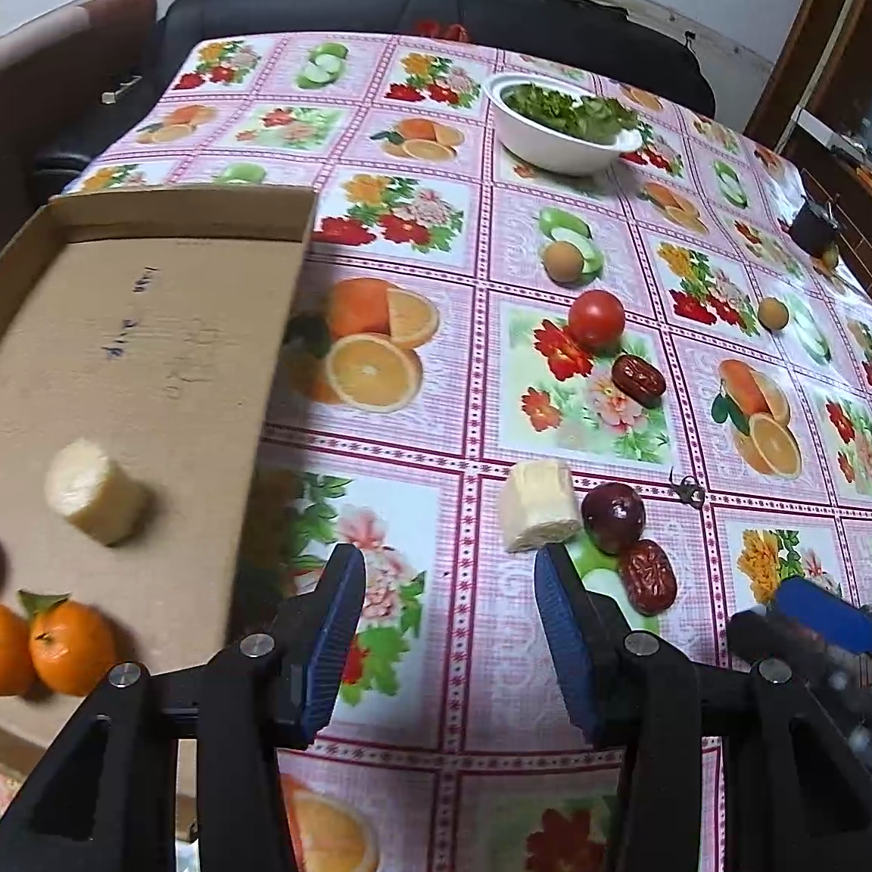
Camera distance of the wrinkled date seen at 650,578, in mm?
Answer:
Roughly 170 millimetres.
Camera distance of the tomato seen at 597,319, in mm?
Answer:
Roughly 235 millimetres.
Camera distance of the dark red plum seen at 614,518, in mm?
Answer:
Roughly 177 millimetres.
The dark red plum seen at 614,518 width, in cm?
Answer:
Maybe 2.6 centimetres.
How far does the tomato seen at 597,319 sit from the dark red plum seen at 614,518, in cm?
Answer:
Close to 11.2 centimetres.
